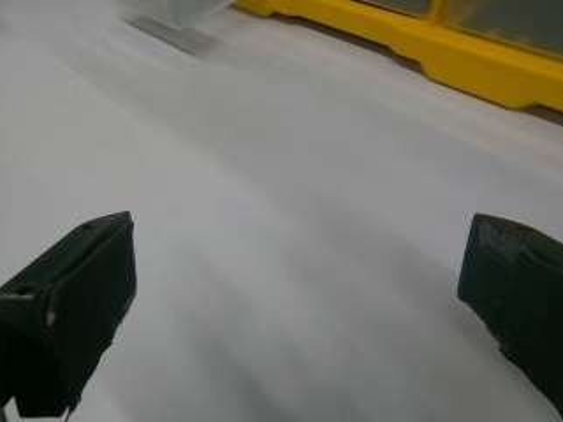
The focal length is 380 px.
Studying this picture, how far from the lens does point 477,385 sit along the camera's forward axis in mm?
124

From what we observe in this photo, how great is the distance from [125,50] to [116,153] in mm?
123

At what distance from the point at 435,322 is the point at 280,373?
2.24 inches

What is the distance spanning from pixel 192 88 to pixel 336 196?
0.129 metres

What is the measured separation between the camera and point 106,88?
25.2cm

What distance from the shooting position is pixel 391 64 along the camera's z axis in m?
0.244

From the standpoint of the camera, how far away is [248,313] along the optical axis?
143 millimetres

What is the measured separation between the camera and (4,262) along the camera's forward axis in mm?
165

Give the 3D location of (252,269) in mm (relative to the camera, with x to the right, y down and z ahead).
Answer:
(-12, 24, 155)

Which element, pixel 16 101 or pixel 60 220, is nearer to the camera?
pixel 60 220

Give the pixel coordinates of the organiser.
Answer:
(447, 60)

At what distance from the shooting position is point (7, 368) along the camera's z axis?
2.33 inches

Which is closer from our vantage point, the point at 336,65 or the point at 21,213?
the point at 21,213

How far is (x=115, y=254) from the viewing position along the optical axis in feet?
0.259

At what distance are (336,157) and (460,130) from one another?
65 mm

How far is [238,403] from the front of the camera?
12.4 centimetres

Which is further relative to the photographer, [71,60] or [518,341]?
[71,60]

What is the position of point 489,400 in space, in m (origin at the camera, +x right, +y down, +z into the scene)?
(0.064, 0.058, 0.121)
